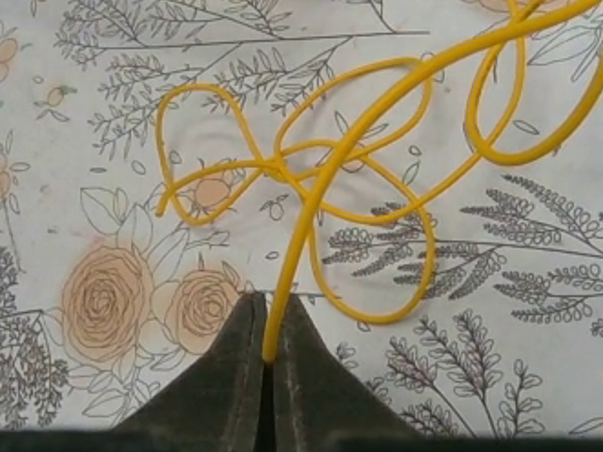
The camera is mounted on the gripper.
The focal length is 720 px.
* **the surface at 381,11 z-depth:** 215 mm.
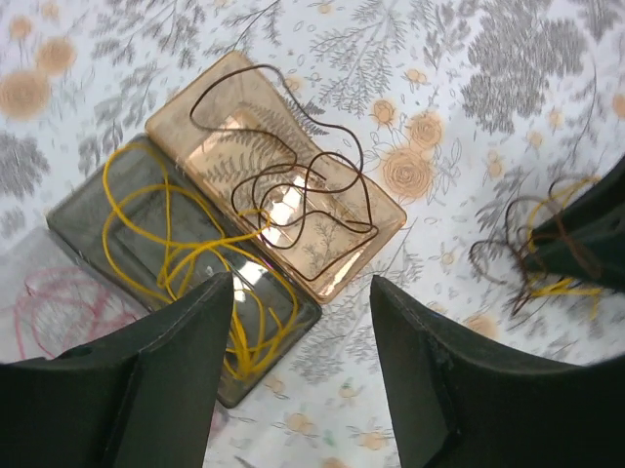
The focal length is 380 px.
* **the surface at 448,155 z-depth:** 321 mm.
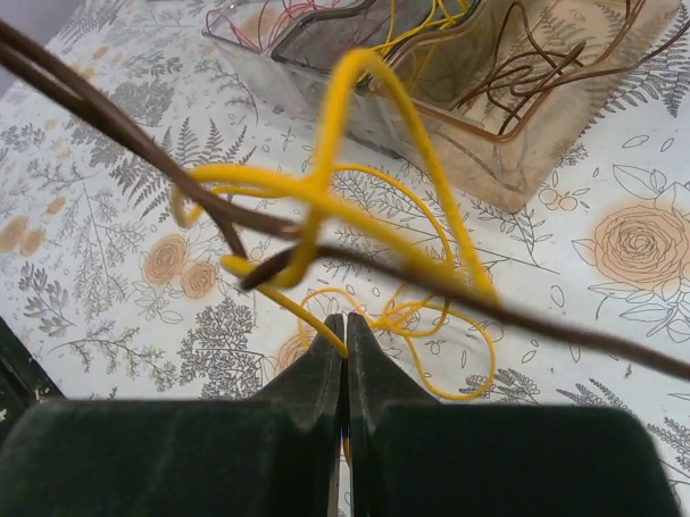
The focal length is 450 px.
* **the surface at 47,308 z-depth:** 352 mm.
